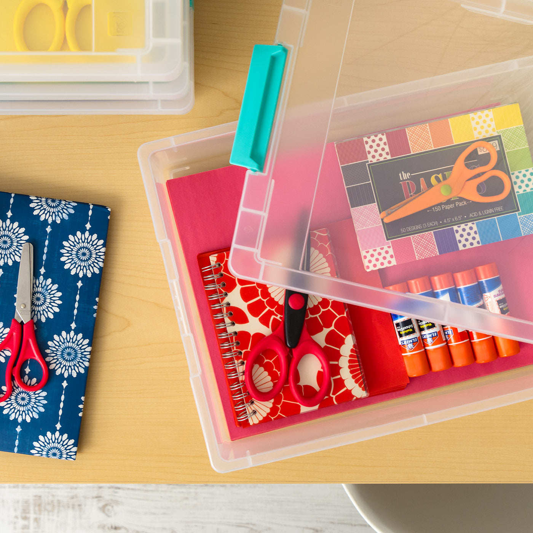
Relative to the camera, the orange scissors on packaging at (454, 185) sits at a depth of 60.0 cm.
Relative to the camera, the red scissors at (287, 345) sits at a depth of 62.9 cm.
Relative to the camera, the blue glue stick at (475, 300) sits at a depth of 60.1 cm.
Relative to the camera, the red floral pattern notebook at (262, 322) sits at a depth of 63.8 cm.
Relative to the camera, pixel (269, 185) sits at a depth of 57.9 cm.
